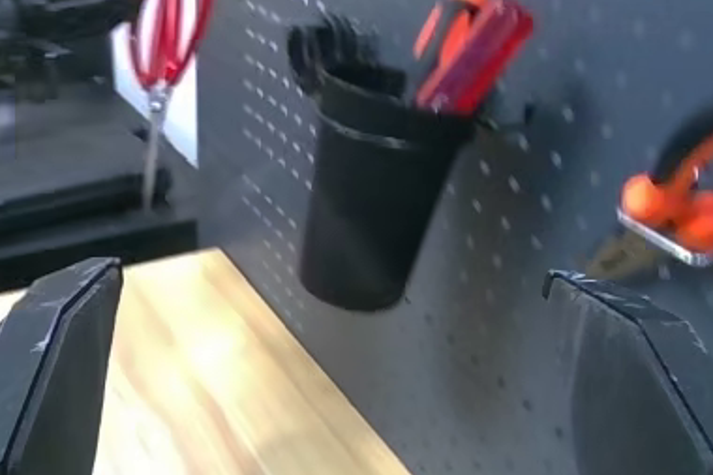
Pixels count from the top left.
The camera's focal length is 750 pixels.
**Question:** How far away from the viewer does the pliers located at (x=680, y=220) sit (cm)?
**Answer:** I'd say 28.6 cm.

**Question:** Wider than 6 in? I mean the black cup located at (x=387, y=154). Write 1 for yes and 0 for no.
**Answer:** 0

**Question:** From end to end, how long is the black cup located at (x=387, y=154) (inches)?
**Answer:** 5.1 in end to end.

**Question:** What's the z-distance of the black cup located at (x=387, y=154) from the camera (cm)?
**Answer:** About 34.3 cm from the camera.

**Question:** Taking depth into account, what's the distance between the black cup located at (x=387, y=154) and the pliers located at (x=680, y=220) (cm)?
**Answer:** It's about 12.4 cm.

